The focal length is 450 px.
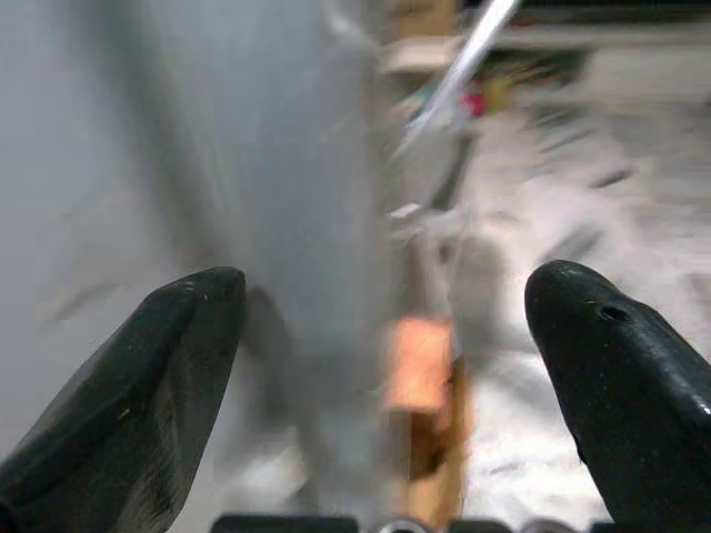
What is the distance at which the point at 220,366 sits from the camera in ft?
0.29

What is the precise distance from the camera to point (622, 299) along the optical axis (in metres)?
0.08

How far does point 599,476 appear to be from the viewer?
0.255 ft

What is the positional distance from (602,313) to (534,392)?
999mm

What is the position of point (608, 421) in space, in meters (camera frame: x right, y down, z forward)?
(0.041, 0.025, 0.073)

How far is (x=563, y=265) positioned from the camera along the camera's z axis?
0.317 feet

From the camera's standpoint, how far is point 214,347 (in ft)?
0.27

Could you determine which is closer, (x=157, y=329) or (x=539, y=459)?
(x=157, y=329)

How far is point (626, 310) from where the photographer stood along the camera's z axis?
0.07 metres

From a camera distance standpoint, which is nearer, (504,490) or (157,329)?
(157,329)

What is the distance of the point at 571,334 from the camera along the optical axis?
8.4 centimetres

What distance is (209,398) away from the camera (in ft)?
0.27

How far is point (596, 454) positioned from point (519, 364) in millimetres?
1020

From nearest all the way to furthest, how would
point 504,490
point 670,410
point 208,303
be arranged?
point 670,410 < point 208,303 < point 504,490

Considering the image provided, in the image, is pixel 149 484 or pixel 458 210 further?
pixel 458 210

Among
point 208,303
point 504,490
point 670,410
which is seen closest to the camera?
point 670,410

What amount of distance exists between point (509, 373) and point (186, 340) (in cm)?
103.3

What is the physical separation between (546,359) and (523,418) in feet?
3.10

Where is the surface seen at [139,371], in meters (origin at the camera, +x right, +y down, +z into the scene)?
(-0.030, 0.014, 0.062)

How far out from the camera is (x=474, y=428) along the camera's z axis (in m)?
0.93

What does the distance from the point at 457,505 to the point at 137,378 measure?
2.987ft

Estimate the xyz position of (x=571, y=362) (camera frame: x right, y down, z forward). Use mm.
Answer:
(40, 18, 84)

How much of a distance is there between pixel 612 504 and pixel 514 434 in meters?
0.94
